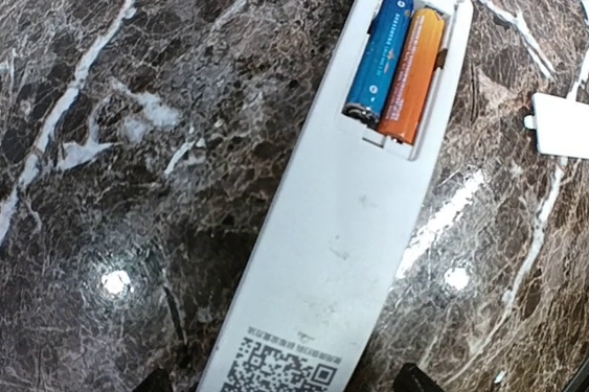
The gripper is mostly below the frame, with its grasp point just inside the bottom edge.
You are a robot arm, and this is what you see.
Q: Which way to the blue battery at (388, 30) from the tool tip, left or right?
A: right
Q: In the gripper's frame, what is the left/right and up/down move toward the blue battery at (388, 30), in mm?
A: right by 28 millimetres, up by 93 millimetres
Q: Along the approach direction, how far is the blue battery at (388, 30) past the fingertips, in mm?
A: about 37 millimetres
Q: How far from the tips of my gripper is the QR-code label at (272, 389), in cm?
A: about 1.3 centimetres
